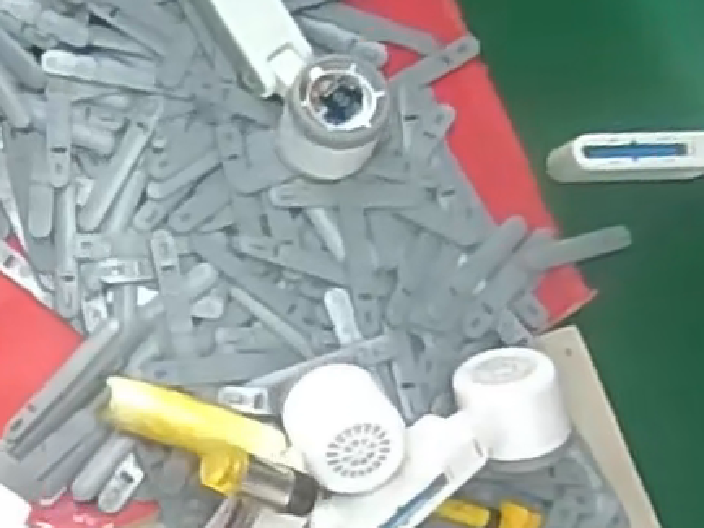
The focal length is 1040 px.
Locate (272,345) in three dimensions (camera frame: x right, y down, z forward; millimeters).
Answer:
(-50, 49, 635)

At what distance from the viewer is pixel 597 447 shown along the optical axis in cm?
69.4

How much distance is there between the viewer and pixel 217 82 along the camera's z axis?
2.073 feet

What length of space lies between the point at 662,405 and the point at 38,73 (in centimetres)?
51.4

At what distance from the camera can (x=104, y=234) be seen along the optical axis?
2.026ft

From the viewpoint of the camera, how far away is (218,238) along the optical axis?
25.06 inches

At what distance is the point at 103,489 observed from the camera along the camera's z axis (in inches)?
23.75

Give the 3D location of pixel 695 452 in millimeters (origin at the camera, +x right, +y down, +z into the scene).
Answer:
(232, 133, 837)

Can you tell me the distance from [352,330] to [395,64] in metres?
0.180

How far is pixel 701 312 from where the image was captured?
820 mm

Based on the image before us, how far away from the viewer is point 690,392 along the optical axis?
0.834 metres

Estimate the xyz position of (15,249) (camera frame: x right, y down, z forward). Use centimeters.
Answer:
(-20.1, -0.8, 60.2)

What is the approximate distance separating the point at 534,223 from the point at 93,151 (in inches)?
11.07

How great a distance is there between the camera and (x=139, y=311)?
61.6cm

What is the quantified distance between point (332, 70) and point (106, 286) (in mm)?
184

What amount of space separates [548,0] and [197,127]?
0.299 metres

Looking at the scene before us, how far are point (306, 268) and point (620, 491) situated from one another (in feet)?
0.770

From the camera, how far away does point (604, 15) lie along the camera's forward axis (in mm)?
794
